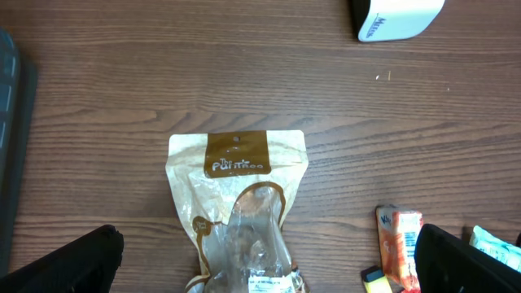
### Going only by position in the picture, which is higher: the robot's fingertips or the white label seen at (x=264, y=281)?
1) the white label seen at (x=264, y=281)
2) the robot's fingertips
2) the robot's fingertips

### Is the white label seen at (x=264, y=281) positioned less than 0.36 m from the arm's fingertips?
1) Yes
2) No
1) Yes

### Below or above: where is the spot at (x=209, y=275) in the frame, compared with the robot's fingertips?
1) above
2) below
2) below

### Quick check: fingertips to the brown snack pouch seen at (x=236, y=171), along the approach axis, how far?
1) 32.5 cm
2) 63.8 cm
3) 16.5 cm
3) 16.5 cm

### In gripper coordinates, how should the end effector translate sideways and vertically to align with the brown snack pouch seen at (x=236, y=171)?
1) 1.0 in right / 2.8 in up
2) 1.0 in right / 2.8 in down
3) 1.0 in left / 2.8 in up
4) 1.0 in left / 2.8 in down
4) 1.0 in left / 2.8 in down

